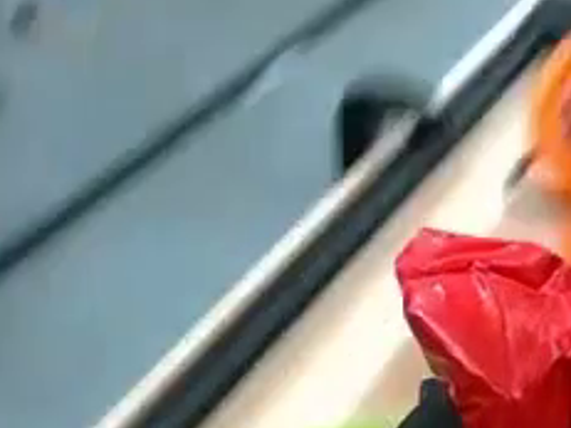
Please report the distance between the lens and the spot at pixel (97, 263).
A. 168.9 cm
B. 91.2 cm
A
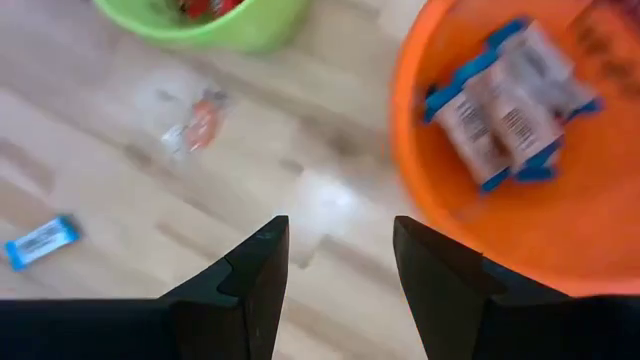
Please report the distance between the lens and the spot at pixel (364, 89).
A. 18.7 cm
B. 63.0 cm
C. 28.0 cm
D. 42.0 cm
C
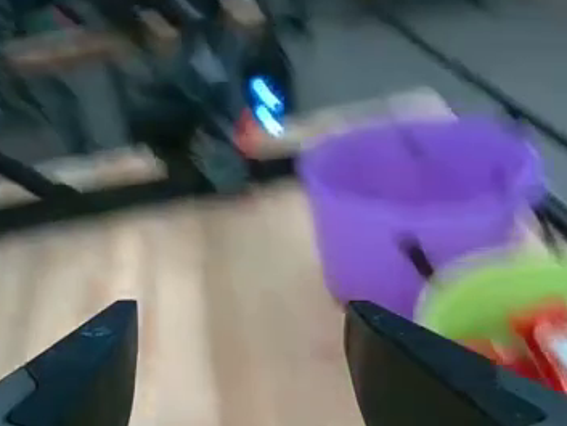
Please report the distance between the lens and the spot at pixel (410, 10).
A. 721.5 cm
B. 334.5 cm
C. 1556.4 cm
B
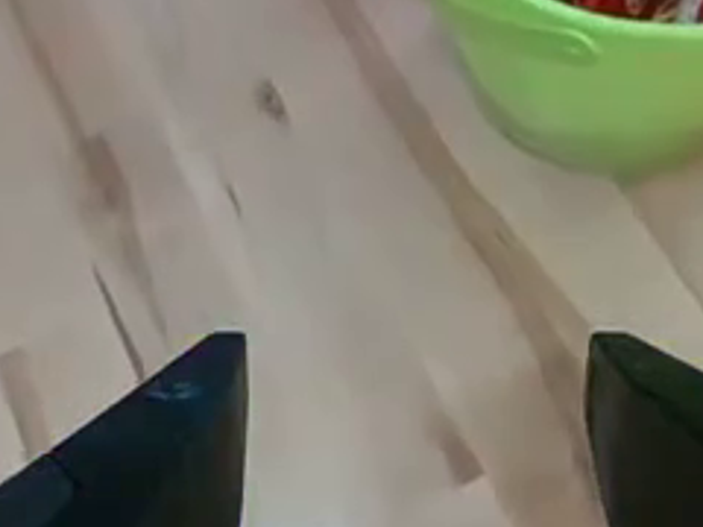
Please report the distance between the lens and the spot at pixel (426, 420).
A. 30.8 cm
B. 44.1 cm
A
